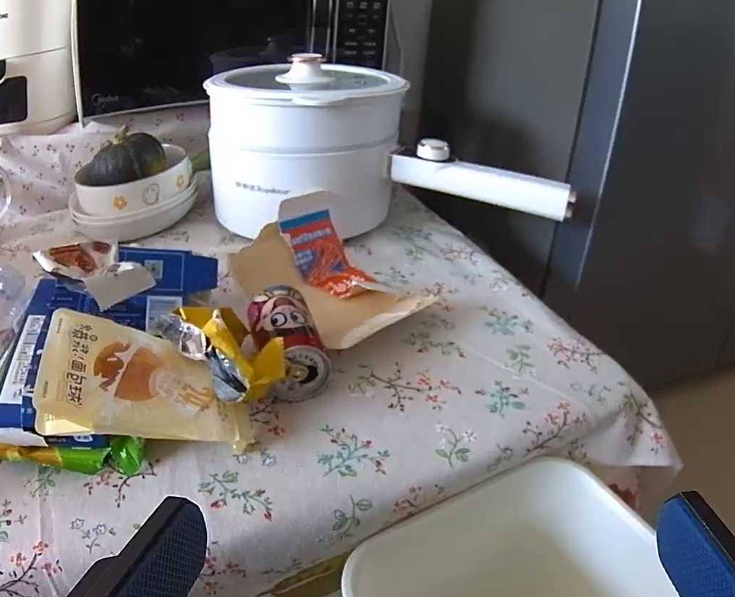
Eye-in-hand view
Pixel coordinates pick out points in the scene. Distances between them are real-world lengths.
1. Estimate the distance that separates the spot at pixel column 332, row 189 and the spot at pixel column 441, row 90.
19.2 in
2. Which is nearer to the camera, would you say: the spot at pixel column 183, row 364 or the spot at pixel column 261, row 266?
The spot at pixel column 183, row 364
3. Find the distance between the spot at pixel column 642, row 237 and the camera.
24.1 in
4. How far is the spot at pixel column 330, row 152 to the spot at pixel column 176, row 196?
8.1 in
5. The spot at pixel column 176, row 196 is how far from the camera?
23.1 in
